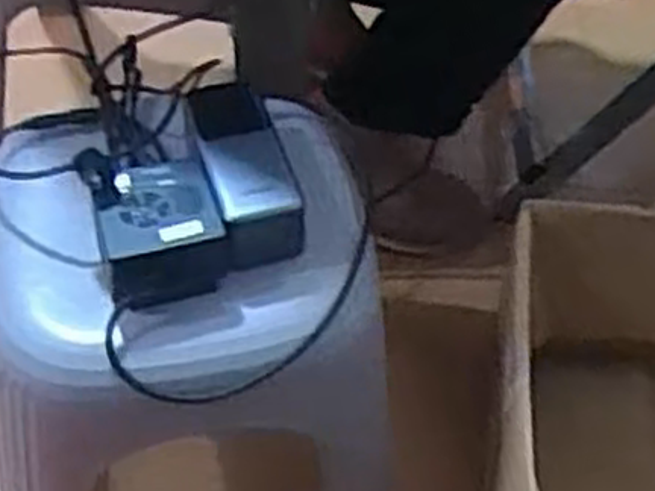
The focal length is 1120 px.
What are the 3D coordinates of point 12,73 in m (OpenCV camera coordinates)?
(-0.252, -0.138, 0.896)

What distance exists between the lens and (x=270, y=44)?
1.073 m

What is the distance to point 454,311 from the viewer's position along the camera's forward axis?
1.041 meters

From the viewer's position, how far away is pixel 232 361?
667 mm

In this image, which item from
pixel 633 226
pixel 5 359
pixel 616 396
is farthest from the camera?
pixel 616 396

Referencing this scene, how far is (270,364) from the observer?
2.195 feet

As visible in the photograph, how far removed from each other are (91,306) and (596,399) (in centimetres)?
51.3

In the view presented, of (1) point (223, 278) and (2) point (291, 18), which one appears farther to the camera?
(2) point (291, 18)

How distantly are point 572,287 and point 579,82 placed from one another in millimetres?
429

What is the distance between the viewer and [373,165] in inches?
39.73

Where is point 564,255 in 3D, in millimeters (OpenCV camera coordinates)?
(192, 8, 899)

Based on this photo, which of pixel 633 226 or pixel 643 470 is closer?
pixel 633 226

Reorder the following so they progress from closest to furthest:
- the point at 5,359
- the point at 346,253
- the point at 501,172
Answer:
the point at 5,359 → the point at 346,253 → the point at 501,172

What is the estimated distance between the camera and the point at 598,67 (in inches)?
51.09

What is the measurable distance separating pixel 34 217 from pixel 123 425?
13.7 centimetres

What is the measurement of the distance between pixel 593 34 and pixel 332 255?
883mm

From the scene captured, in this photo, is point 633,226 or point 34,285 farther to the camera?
point 633,226

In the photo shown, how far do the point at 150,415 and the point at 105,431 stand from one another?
0.034 m

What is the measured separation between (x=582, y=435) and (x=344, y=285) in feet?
1.314

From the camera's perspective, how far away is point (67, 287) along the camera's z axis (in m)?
0.688

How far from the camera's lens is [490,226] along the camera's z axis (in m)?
1.107

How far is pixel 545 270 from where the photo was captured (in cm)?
91.2

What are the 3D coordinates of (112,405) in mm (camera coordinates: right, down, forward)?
(-124, 92, 659)
